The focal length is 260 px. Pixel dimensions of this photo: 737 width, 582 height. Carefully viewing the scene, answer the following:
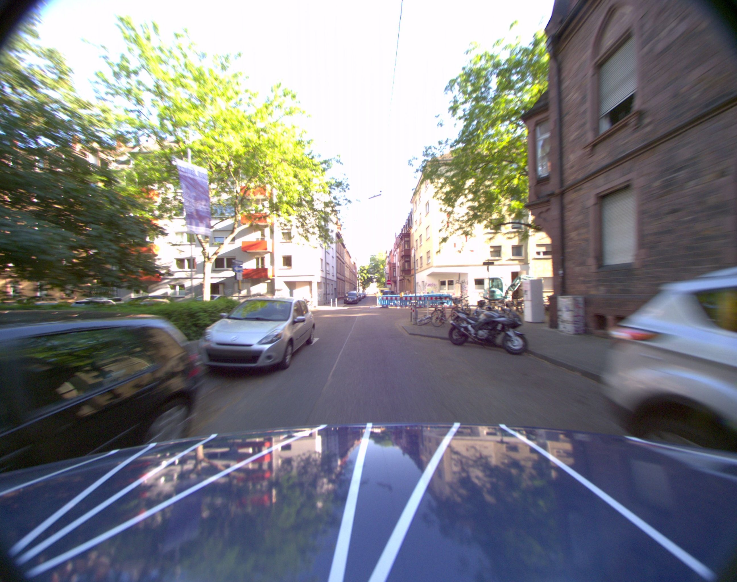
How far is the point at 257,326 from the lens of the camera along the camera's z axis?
5566 millimetres

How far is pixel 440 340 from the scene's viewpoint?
8.30m

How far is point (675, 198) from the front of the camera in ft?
17.6

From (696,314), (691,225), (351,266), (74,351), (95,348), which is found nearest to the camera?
(696,314)

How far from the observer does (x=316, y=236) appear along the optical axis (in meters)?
20.8

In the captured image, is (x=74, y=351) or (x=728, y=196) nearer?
(x=74, y=351)

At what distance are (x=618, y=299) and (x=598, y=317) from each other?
2.41 feet

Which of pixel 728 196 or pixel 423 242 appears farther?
pixel 423 242

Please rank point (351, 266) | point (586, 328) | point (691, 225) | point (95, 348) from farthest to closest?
point (351, 266) > point (586, 328) > point (691, 225) > point (95, 348)

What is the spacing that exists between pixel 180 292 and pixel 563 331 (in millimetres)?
32340

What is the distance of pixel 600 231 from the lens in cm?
719

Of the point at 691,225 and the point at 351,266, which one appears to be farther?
the point at 351,266

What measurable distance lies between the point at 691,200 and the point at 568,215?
128 inches

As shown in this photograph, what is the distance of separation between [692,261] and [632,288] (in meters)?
1.31

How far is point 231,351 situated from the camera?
4.60 m

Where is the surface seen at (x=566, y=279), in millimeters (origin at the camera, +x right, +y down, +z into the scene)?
(6435, -466, 8474)

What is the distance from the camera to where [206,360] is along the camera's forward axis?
4.54 metres

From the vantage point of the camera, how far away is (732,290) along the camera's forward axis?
4.55m

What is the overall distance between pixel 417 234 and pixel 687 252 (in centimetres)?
3105

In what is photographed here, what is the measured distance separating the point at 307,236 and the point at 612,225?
19591 mm

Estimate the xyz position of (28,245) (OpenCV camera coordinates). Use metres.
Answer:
(-6.86, -0.98, 5.20)

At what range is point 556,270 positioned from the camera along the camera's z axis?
8.65 m

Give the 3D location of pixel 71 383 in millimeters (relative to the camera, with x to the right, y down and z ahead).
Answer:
(-2358, 709, 2045)
